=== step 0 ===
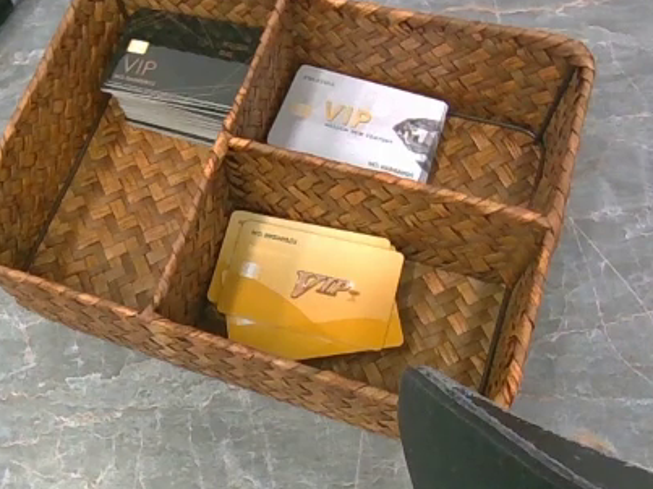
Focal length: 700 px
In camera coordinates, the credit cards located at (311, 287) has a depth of 35.9 centimeters.
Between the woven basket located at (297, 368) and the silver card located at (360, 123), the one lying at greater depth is the silver card.
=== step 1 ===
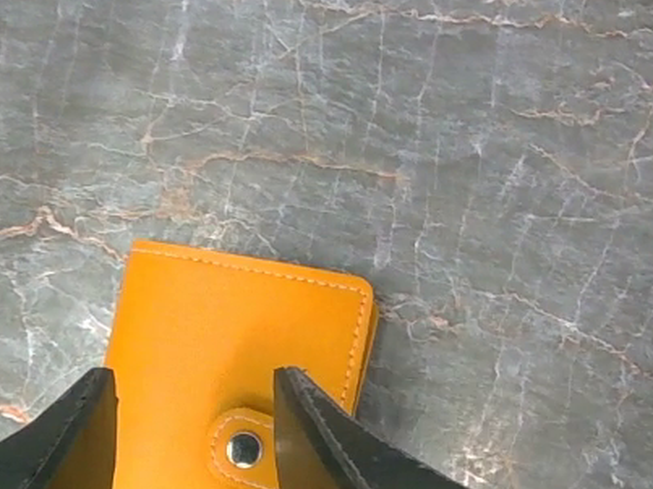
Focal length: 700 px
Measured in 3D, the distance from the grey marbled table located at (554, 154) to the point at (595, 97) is 1.9 centimeters.
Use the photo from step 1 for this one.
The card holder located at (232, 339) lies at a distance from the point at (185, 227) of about 4.5 centimeters.
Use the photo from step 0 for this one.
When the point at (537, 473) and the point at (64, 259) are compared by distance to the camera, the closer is the point at (537, 473).
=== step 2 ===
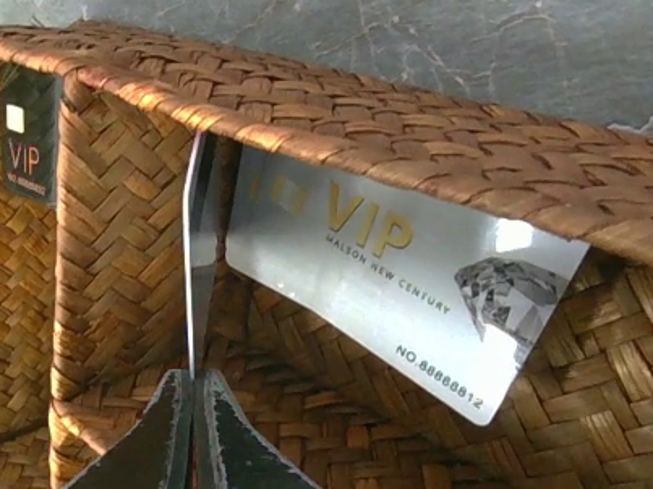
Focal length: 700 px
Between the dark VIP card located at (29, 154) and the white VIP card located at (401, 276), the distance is 13.7 centimeters.
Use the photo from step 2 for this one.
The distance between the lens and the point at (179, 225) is 20.2 centimeters.
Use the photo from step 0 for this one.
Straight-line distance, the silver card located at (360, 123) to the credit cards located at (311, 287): 9.9 centimeters.
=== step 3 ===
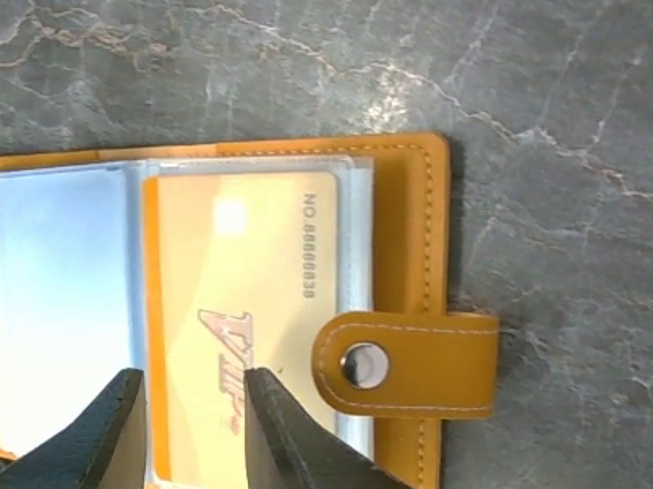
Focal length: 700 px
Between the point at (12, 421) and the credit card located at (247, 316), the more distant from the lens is the point at (12, 421).
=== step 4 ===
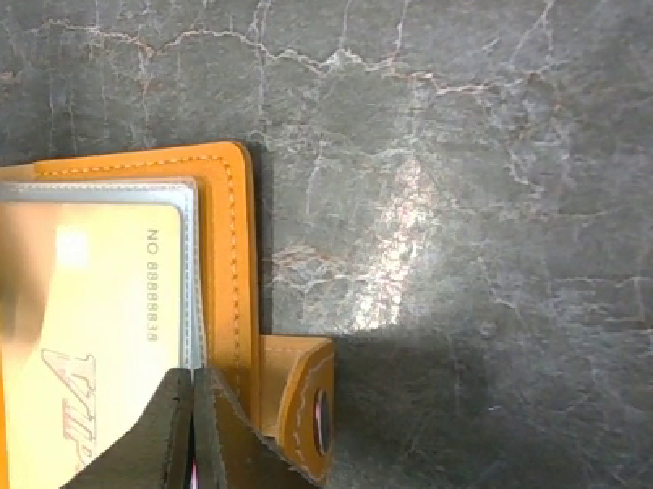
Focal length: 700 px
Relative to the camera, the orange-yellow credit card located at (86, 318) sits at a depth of 15.4 centimeters.
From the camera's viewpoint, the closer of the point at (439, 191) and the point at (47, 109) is the point at (439, 191).
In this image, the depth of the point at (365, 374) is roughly 13.8 centimeters.
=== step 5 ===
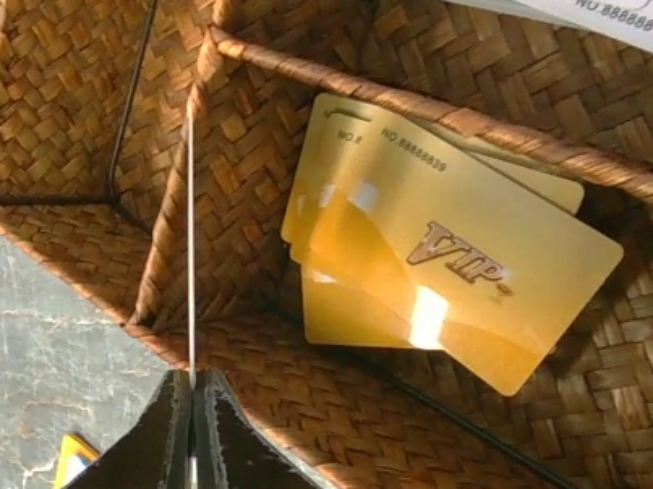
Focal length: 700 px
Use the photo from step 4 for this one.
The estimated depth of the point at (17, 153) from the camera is 18.4 centimeters.
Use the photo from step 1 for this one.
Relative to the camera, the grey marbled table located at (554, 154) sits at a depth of 21.2 centimeters.
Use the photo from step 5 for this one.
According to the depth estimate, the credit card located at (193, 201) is 22.0 centimeters from the camera.
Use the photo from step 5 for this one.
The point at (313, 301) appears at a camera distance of 25.2 centimeters.
